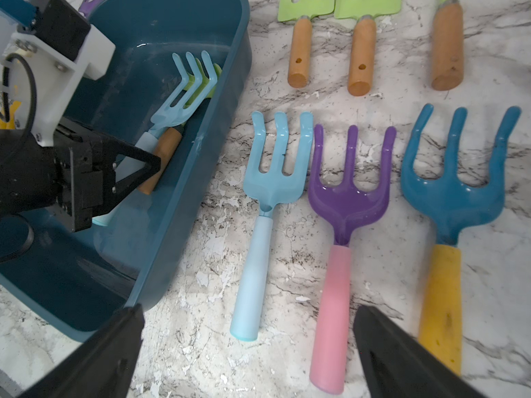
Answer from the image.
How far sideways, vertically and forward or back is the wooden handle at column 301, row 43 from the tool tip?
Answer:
63 mm to the right, 111 mm up and 238 mm forward in the hand's frame.
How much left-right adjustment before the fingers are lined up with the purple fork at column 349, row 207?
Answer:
Roughly 96 mm to the right for the purple fork at column 349, row 207.
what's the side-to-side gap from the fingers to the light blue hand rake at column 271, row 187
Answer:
Best guess: 29 mm to the right.
